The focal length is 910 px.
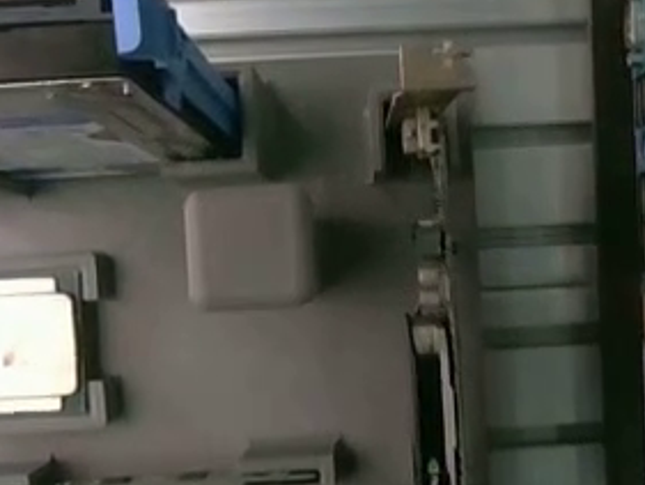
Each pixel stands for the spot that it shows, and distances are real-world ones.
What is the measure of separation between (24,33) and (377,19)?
17.9 cm

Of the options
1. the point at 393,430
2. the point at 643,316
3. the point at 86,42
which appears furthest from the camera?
the point at 393,430

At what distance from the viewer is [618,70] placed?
13.02 inches

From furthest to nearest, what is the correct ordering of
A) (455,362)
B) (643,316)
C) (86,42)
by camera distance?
1. (643,316)
2. (455,362)
3. (86,42)

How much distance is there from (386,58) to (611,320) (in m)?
0.13

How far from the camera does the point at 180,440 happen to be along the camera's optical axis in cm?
35.4

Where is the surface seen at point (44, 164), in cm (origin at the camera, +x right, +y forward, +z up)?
(-9.2, 31.5, 2.6)

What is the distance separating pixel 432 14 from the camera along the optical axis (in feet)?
1.18

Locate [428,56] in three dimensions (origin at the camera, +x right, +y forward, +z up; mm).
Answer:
(27, 230, 47)

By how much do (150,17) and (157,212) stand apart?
0.527 ft

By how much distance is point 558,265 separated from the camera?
1.157 ft

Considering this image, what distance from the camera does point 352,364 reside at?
0.35 metres

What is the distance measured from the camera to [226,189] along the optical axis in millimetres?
215

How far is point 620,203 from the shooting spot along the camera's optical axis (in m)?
0.33

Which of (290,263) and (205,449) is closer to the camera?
(290,263)

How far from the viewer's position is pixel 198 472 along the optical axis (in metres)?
0.35

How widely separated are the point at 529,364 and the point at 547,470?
0.04 m

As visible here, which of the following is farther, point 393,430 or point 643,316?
point 393,430

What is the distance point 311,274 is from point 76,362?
159 mm

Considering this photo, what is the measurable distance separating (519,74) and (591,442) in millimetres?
149

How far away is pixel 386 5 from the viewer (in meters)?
0.36

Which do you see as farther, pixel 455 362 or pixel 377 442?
pixel 377 442

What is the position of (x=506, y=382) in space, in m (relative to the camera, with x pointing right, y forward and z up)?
(0.073, 0.353, -0.056)
